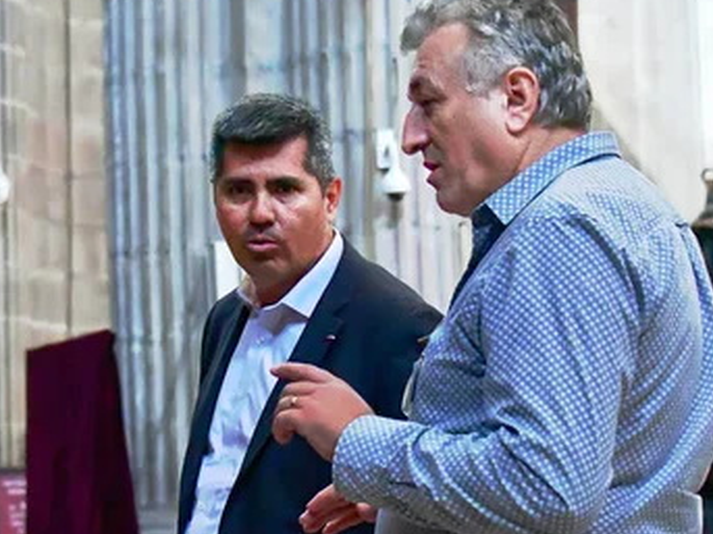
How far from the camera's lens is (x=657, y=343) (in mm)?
2425

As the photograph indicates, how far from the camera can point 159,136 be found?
810 centimetres

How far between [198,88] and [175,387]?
1.17 meters

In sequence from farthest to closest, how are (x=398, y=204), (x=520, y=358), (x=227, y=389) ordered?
1. (x=398, y=204)
2. (x=227, y=389)
3. (x=520, y=358)

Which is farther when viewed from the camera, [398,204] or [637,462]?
[398,204]

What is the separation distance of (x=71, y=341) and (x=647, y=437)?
639cm

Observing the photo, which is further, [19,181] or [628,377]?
[19,181]

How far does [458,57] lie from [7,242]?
13576 mm

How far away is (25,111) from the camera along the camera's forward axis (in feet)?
52.9

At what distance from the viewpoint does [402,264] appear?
307 inches

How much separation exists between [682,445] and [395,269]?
5.32 metres

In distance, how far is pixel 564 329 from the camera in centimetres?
232

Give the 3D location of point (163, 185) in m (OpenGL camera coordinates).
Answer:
(-0.76, 0.32, -8.09)

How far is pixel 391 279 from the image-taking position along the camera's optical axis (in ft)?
11.6

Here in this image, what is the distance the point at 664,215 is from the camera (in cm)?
250

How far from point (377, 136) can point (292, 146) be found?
4273 mm

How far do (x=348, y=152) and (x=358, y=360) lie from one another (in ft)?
14.6

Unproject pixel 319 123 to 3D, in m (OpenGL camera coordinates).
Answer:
(-0.06, 0.25, -3.55)

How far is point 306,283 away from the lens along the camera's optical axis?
3.46m

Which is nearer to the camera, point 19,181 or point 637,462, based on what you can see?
point 637,462

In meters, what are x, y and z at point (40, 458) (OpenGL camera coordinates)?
(-1.36, -0.82, -8.77)

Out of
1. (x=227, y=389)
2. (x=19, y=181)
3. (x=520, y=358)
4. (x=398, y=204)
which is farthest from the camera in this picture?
(x=19, y=181)

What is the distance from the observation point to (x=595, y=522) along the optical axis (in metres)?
2.38
